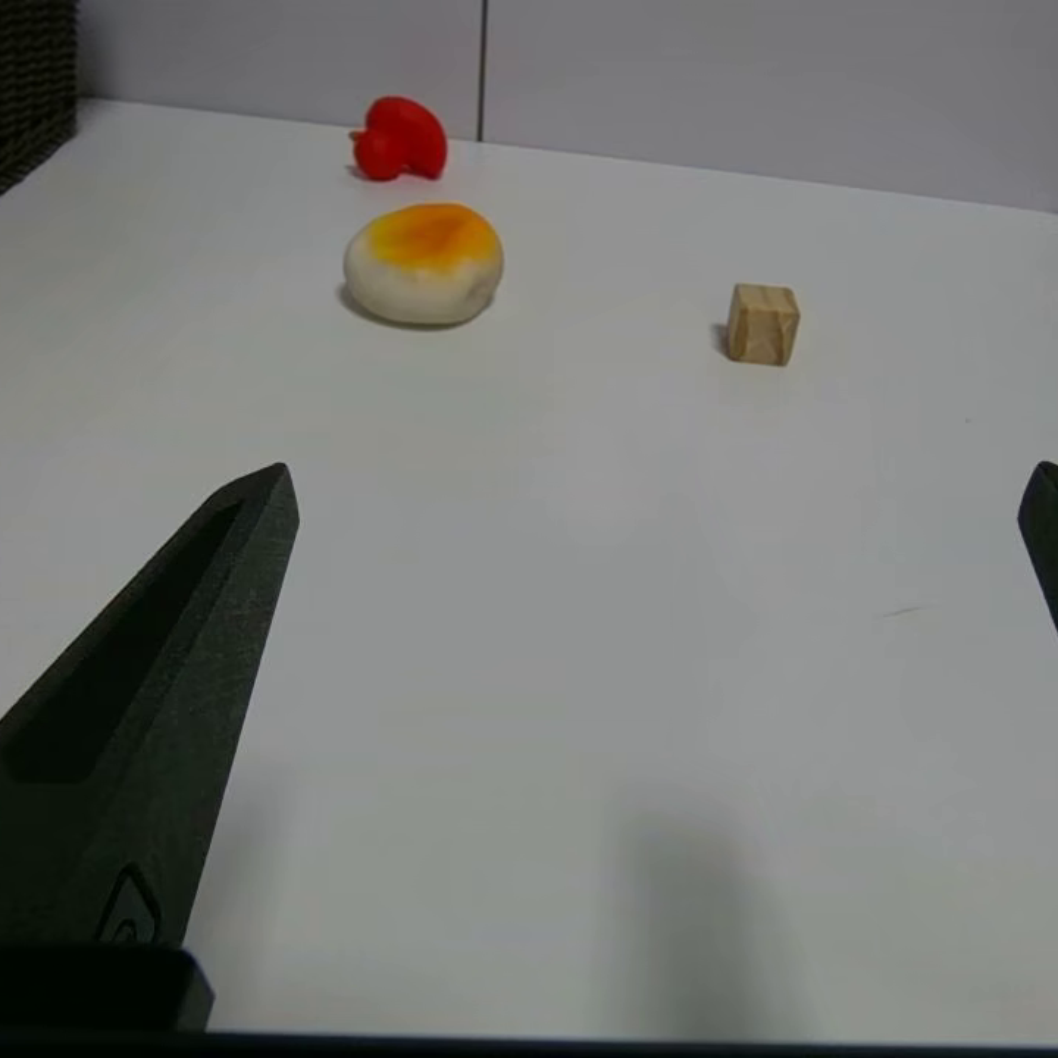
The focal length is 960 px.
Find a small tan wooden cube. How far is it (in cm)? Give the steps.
Pixel: (764, 313)
Edges: (758, 363), (767, 287)
Span in the image = sqrt((767 - 758)**2 + (363 - 287)**2) = 77 px
Actual span ~ 3.1 cm
Depth = focal length * actual span / span in the image = 960 * 3.1 / 77 = 38.6 cm
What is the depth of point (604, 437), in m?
0.348
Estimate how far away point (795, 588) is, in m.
0.292
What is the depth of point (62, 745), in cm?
8.3
